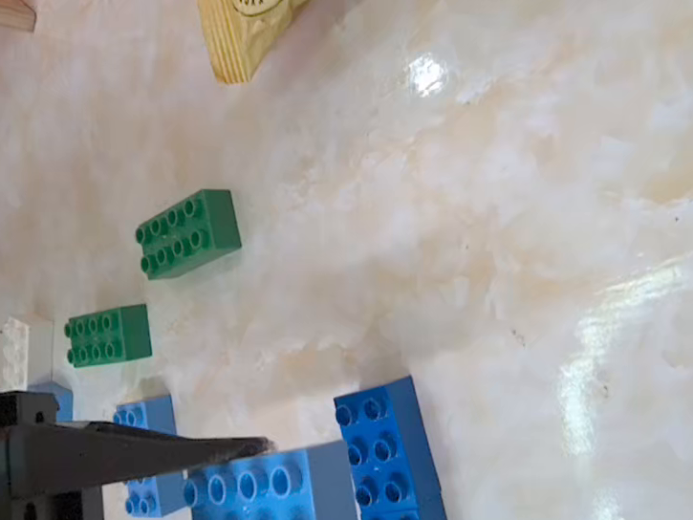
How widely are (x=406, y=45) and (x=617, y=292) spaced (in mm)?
131

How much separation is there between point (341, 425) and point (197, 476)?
77 mm

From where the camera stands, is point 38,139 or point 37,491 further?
point 38,139

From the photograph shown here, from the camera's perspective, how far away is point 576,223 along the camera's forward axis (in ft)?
0.775

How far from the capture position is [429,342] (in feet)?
0.908

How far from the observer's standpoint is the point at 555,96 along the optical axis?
0.239 m

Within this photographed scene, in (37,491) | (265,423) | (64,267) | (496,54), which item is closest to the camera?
(37,491)

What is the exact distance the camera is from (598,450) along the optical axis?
0.234 metres

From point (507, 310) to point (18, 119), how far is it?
1.394ft

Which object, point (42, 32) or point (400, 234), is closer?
point (400, 234)

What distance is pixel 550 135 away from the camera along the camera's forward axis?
9.48 inches

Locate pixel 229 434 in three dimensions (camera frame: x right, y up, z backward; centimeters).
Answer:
(-6.5, -9.0, -36.1)

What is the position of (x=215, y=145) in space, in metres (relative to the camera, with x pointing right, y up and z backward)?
(-0.073, 0.060, -0.360)

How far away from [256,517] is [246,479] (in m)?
0.011

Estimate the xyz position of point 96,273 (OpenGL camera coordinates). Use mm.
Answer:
(-171, -8, -441)

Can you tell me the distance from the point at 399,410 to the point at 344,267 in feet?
0.228

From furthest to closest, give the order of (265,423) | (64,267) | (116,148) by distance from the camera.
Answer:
1. (64,267)
2. (116,148)
3. (265,423)

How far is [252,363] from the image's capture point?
347 millimetres

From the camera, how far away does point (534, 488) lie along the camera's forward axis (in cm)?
25.0

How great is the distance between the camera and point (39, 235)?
1.606 feet

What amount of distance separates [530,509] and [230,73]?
21.5cm

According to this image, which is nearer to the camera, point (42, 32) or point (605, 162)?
point (605, 162)

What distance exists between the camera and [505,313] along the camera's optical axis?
10.04 inches
